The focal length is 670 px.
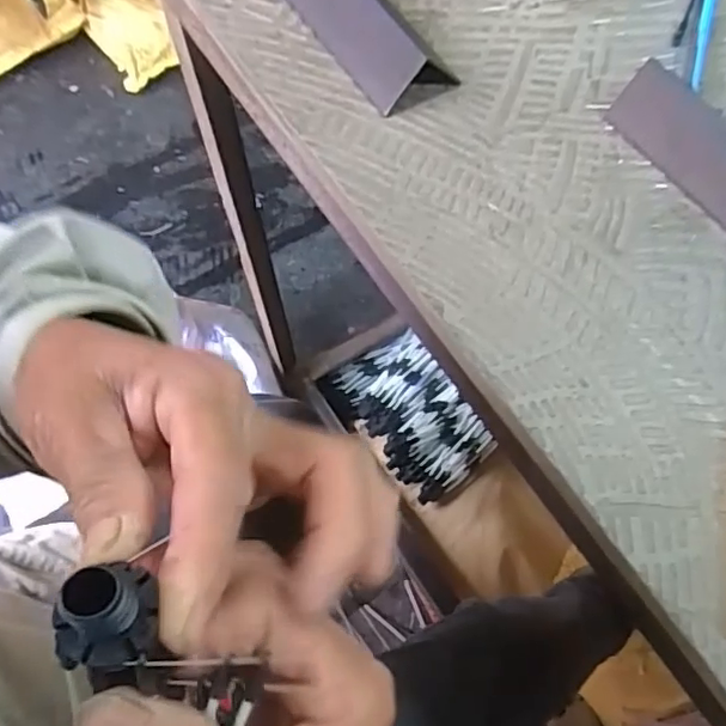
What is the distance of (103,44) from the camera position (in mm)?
1644

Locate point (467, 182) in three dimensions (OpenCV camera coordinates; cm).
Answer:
(5.7, -9.1, 37.8)

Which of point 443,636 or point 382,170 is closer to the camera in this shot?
point 382,170

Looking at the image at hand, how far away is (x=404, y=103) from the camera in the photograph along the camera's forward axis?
0.403 meters

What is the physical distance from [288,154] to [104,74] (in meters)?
1.400

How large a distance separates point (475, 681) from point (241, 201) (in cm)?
48.1

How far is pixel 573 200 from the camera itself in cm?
37.3

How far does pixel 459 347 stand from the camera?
33.2 centimetres

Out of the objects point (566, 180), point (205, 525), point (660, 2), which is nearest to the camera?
point (205, 525)

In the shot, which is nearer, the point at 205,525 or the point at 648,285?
the point at 205,525

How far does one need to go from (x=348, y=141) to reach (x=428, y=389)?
24.84 inches

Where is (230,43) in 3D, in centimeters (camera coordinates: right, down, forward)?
(-7.2, -17.3, 43.1)

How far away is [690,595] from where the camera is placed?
26.8cm

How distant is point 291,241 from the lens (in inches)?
55.93

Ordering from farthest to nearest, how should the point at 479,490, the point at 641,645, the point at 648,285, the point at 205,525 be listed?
the point at 479,490 → the point at 641,645 → the point at 648,285 → the point at 205,525

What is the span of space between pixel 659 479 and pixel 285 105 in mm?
280

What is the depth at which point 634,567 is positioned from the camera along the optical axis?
272 mm

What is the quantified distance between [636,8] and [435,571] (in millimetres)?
734

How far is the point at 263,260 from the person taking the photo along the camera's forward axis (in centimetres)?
72.2

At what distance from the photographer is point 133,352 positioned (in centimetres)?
20.4

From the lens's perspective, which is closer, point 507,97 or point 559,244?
point 559,244

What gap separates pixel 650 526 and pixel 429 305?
0.488 feet

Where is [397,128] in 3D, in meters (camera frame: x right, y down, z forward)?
(0.021, -0.122, 0.397)
